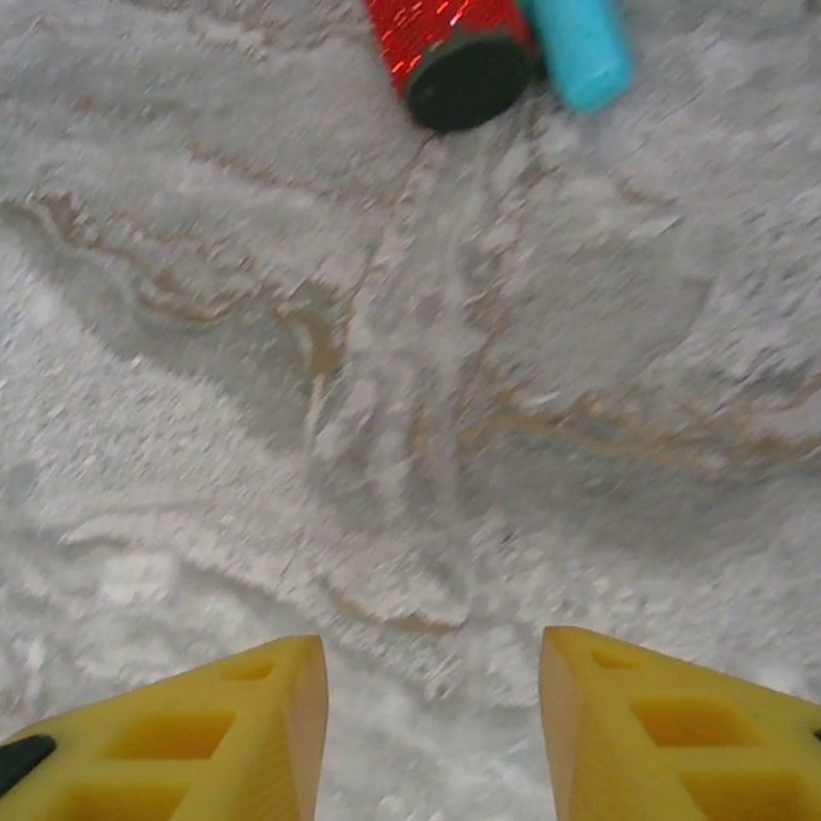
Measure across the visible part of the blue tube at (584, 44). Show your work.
Actual size ≈ 2.1 cm
Endpoints: (546, 60), (622, 29)
Size in the image = √((622 − 546)² + (60 − 29)²) = 82 px
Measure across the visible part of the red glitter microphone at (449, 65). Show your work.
Actual size ≈ 4.0 cm
Endpoints: (387, 65), (534, 65)
Size in the image = 534 − 387 = 147 px
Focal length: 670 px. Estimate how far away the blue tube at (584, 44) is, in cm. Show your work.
Distance = focal length × actual size / size in the image = 670 × 2.1 / 82 = 17.2 cm
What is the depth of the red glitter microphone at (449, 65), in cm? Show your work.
Distance = focal length × actual size / size in the image = 670 × 4.0 / 147 = 18.2 cm
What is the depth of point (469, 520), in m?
0.179
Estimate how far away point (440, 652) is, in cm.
17.3
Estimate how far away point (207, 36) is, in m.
0.225
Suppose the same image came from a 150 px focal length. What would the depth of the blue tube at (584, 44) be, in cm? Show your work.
Distance = focal length × actual size / size in the image = 150 × 2.1 / 82 = 3.8 cm
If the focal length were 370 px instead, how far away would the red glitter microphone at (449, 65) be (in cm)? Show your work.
Distance = focal length × actual size / size in the image = 370 × 4.0 / 147 = 10.1 cm
